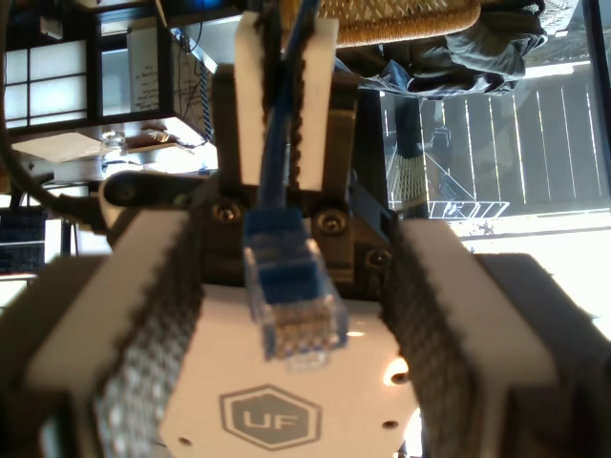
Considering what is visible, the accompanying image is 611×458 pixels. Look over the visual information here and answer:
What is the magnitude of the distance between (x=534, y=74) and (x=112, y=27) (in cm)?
199.6

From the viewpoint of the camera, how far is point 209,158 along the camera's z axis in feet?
6.804

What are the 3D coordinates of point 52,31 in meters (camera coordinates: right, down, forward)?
(-1.039, -0.839, 2.436)

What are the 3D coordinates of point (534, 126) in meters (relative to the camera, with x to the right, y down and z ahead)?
(1.119, -0.516, 2.839)

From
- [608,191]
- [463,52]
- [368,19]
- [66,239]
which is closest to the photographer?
[368,19]

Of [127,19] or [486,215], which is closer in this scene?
[127,19]

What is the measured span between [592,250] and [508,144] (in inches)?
26.42

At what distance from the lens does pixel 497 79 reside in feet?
6.544

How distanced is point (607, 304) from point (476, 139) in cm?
102.0

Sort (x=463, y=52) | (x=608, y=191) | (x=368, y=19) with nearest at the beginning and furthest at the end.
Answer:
1. (x=368, y=19)
2. (x=463, y=52)
3. (x=608, y=191)

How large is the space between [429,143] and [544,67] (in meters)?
0.649

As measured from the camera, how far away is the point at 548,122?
2.823 m

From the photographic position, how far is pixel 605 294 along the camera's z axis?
2862 millimetres

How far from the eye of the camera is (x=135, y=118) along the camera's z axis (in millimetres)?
1709

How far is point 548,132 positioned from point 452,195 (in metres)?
0.531

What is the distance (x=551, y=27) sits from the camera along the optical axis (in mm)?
2067

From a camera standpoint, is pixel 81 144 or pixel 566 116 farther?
pixel 566 116

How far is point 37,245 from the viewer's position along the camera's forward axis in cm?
229.3

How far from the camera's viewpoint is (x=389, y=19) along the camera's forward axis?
4.231ft

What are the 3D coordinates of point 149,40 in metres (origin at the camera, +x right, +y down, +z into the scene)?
(-0.669, -0.837, 2.548)

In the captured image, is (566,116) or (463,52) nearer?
(463,52)

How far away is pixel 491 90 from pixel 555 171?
3.290 feet

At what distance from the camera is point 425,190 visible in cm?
286.5
